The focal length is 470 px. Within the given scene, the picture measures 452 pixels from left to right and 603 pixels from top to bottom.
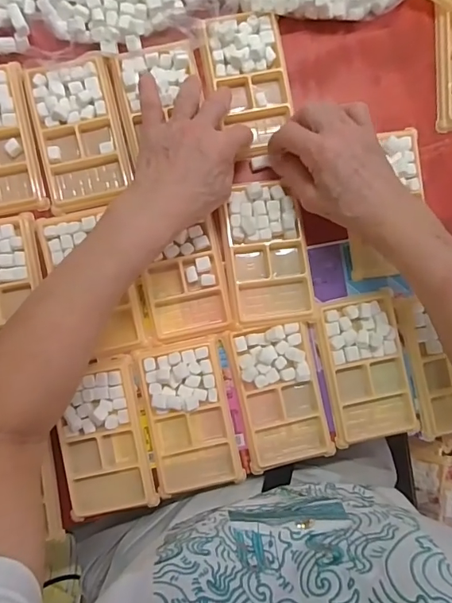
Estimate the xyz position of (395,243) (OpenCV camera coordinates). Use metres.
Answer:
(0.134, -0.046, 0.373)

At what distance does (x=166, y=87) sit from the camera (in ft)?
1.423

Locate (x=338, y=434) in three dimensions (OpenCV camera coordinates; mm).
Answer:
(106, 126, 442)

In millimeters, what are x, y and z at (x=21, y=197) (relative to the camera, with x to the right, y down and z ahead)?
(-192, -97, 434)

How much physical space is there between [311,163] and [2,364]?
27.7 cm

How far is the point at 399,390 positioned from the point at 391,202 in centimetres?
18.2

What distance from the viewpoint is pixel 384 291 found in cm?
45.4

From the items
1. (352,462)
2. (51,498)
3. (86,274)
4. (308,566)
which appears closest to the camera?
(308,566)

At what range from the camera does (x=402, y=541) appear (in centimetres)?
29.2

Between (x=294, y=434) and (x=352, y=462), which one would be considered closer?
(x=294, y=434)

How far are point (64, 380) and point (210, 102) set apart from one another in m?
0.253

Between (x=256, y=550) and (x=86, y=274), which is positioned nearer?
(x=256, y=550)

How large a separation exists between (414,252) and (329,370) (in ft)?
0.440

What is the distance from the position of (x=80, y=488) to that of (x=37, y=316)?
0.191 m

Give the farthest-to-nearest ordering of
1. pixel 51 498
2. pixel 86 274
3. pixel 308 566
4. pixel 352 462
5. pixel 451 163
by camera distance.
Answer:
pixel 352 462 > pixel 451 163 > pixel 51 498 > pixel 86 274 > pixel 308 566

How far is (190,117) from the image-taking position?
388 millimetres

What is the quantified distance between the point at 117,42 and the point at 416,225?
0.316 m

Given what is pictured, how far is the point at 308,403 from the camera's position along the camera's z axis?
44.2 cm

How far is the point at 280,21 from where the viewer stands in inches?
18.06

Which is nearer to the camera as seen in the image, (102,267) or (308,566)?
(308,566)

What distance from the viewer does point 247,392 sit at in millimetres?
431

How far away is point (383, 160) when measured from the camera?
40.0 cm

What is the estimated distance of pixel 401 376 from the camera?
44.8cm
